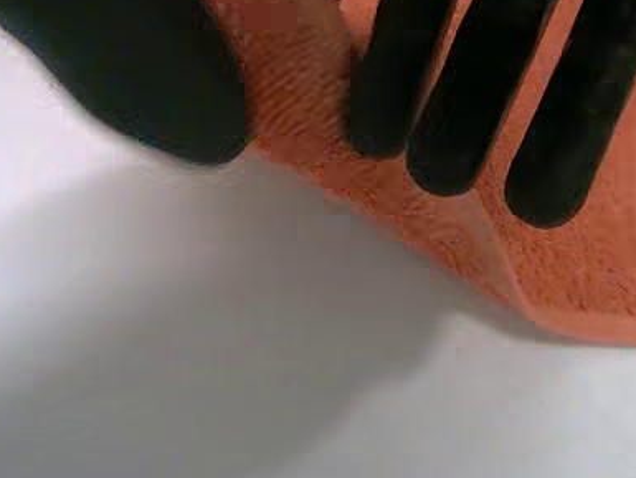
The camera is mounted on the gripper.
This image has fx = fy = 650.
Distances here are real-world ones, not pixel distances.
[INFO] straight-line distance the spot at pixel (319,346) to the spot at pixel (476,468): 5.1 cm
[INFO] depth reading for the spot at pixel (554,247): 21.9 cm
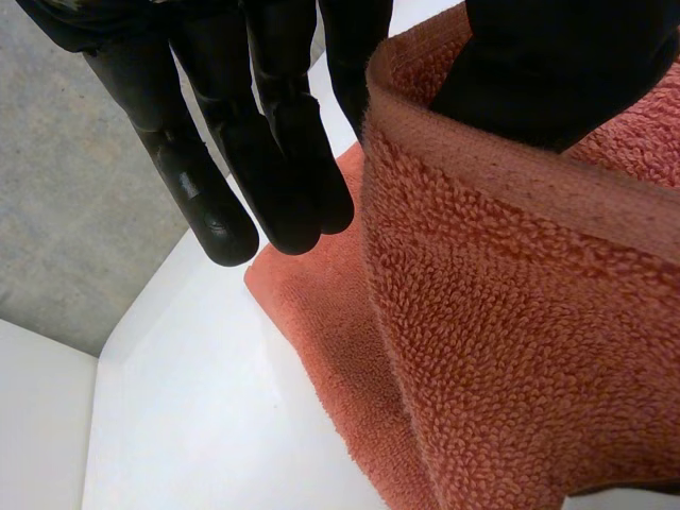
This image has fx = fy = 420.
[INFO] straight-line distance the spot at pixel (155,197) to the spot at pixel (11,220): 17.4 cm
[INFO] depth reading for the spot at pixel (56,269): 56.5 cm
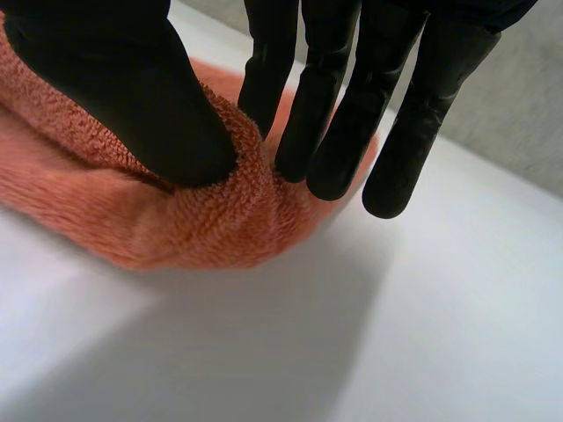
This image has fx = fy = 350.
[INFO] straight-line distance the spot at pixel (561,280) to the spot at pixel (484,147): 34.7 cm
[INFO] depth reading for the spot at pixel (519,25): 46.8 cm
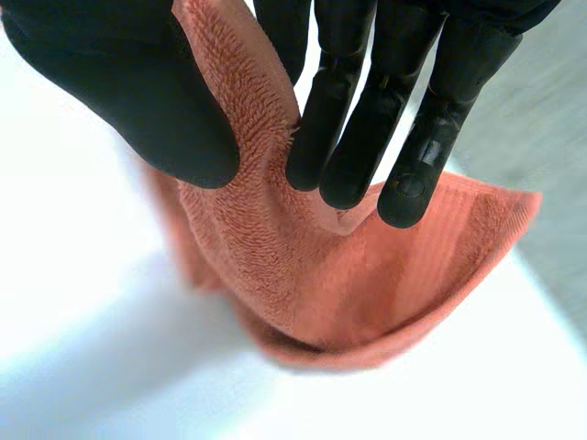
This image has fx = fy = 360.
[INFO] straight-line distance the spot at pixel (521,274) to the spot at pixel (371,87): 58.6 cm
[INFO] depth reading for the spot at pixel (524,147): 58.3 cm
